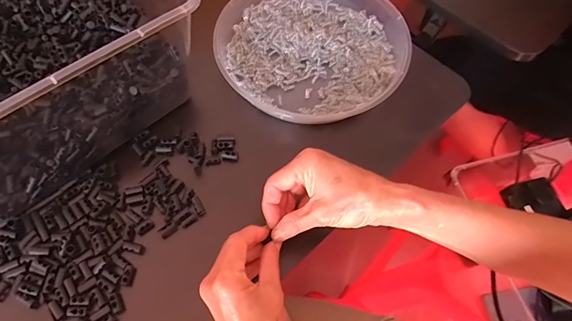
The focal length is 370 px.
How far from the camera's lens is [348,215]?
0.997 feet

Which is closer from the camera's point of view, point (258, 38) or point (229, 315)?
point (229, 315)

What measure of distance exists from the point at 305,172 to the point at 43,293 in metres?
0.268

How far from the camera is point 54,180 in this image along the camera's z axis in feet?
1.192

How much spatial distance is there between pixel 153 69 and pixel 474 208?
0.338m

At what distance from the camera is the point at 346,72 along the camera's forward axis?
0.466 metres

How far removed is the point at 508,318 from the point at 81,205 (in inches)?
25.49

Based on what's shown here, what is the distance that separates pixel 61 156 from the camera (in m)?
0.348

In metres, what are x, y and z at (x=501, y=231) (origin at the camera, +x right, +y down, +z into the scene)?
(0.175, 0.059, 0.319)

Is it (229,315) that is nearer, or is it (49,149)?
(229,315)

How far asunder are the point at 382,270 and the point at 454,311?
0.268 m

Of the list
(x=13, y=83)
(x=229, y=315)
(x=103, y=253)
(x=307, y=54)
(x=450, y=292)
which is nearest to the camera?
(x=229, y=315)

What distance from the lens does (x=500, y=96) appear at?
724 millimetres

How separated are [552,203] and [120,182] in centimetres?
70.2

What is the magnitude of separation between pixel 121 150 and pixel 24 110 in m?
0.108

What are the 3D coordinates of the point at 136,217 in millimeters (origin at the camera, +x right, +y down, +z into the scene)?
(-155, 59, 369)

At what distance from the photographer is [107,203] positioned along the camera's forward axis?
0.368 meters

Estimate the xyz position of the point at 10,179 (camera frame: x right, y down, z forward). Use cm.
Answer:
(-27.4, 1.9, 34.7)

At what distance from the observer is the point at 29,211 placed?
0.358 meters

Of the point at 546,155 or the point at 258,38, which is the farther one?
the point at 546,155

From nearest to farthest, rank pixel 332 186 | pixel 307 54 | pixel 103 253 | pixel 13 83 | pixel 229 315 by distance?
pixel 229 315, pixel 332 186, pixel 103 253, pixel 13 83, pixel 307 54

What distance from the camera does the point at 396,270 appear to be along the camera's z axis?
35.10 inches

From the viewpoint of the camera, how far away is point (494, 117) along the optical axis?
835 mm
